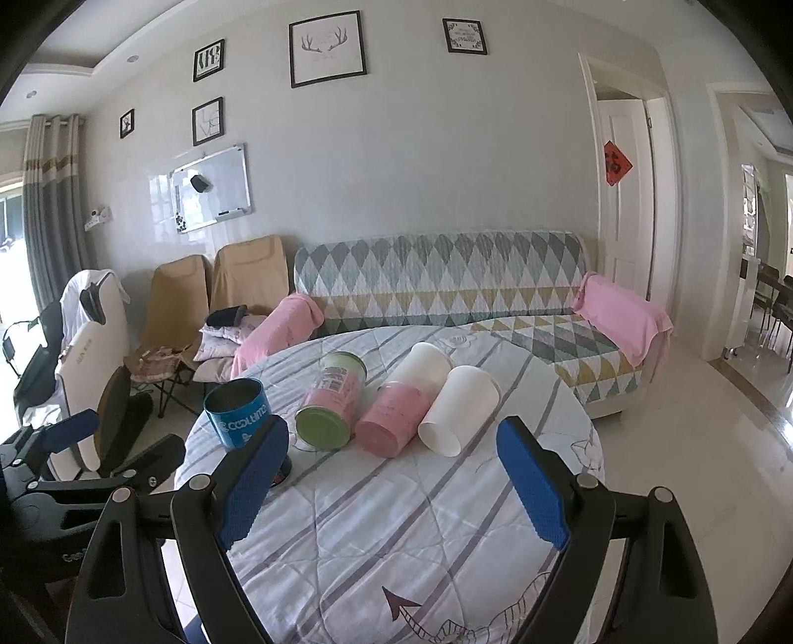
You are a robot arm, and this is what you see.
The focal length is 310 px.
Along the camera's axes, how far is it from the green-lidded pink-labelled can at 323,421 to the pink cup at 386,428 in each of left/right, up/down and forward/back?
(A) left by 68 mm; down by 1 mm; back by 18 mm
(B) right by 68 mm; down by 1 mm; back by 18 mm
B
For grasp planning: is the width of the pink cup at 386,428 less than 36 mm?
(A) Yes
(B) No
B
how far and which way, in camera directions (left/right, up/down, forward/back), is the green-lidded pink-labelled can at 323,421 from the white paper cup at 469,397?
(A) left by 156 mm; down by 27 mm; forward by 2 mm
(B) right by 156 mm; down by 27 mm; forward by 2 mm
(C) left by 156 mm; up by 27 mm; forward by 2 mm
(D) right by 156 mm; up by 27 mm; forward by 2 mm
A
